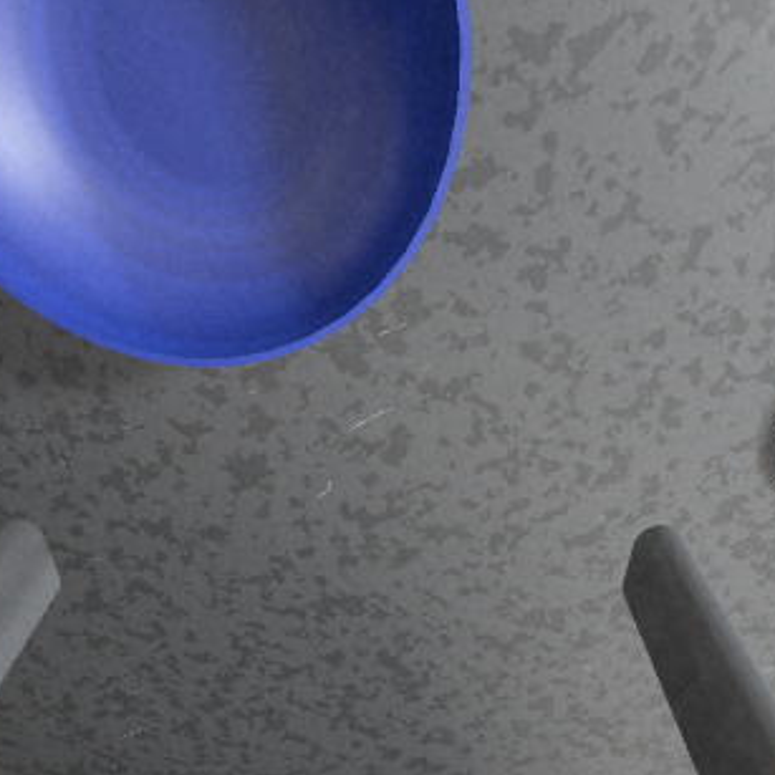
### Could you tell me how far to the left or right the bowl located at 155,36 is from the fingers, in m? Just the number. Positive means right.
-0.06

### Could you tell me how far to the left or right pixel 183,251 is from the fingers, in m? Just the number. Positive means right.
-0.07

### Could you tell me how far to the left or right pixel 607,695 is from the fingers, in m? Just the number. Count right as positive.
0.13

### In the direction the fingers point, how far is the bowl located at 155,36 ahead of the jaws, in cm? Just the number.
15

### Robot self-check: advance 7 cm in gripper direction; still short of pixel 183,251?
yes

